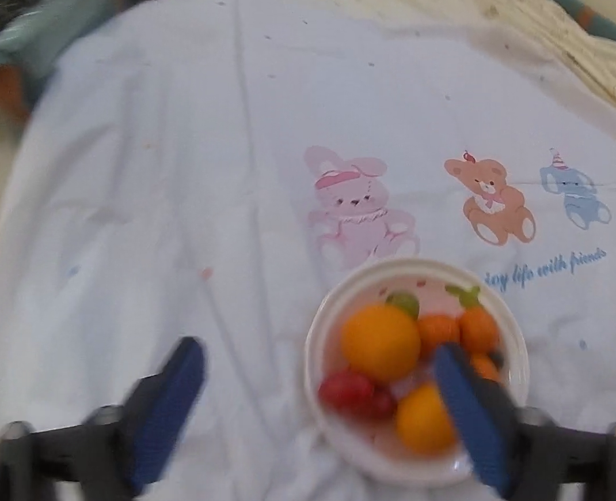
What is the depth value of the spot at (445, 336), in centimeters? Looks like 26.4 cm.
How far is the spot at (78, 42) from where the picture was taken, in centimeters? It's roughly 34.8 cm from the lens.
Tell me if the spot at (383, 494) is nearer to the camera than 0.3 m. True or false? True.
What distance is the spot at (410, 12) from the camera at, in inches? Looks like 27.8 in.
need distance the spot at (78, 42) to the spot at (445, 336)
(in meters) About 0.560 m apart.
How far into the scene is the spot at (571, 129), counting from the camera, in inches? 19.3 in.
